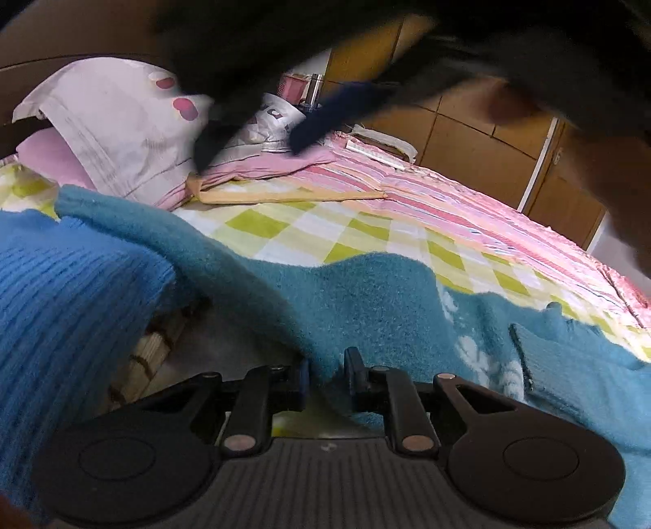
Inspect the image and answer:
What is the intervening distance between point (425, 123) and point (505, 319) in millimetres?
1996

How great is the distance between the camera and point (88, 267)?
8.8 cm

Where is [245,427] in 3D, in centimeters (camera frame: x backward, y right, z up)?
(-6.6, -2.0, -3.4)

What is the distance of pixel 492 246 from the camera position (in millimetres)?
511

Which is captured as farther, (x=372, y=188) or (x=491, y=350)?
(x=372, y=188)

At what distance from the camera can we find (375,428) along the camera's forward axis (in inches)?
5.87

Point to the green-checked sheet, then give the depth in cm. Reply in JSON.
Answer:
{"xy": [305, 232], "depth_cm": 32.8}

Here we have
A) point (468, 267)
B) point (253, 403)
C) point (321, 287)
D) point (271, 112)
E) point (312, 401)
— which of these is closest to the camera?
point (253, 403)

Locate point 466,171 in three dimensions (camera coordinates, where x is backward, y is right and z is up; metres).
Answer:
(-1.890, 0.980, 0.797)

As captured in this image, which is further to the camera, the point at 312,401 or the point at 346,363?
the point at 312,401

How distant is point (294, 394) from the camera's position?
0.093 m

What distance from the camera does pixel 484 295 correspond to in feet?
0.877

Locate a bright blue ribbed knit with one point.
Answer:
(61,305)

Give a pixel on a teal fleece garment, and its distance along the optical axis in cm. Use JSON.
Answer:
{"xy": [387, 305], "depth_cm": 20.1}

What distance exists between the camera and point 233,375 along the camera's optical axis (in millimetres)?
162

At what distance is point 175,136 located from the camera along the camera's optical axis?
0.279 metres

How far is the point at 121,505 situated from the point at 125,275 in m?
0.093

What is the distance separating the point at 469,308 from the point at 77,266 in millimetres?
275

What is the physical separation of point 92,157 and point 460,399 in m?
0.337

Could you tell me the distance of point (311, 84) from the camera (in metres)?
1.182
